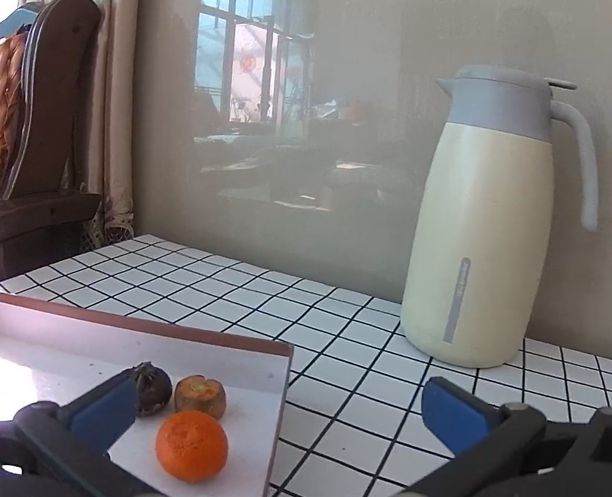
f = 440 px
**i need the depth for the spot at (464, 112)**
14.3 in

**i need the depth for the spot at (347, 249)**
22.6 in

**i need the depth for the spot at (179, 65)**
24.8 in

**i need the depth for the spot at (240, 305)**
18.8 in

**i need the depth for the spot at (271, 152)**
23.4 in

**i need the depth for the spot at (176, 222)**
27.4 in

